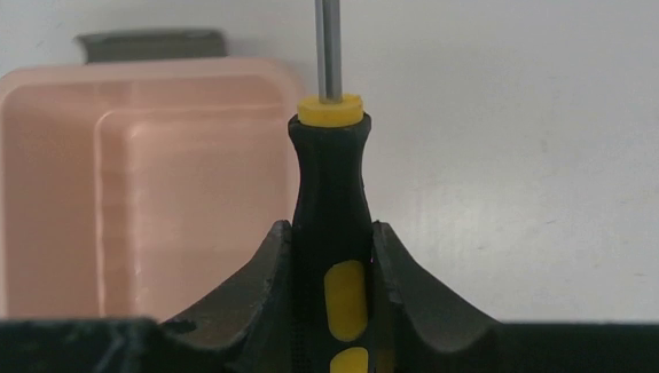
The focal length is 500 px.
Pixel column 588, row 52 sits four hundred thirty-two millimetres from the camera.
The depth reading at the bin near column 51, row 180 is three hundred eighty-two millimetres.
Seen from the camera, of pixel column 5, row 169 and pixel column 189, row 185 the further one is pixel column 189, row 185.
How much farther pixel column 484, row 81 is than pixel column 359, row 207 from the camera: three hundred thirteen millimetres.
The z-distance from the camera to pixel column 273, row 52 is four hundred sixty-three millimetres.
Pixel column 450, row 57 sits four hundred forty-five millimetres from the camera.
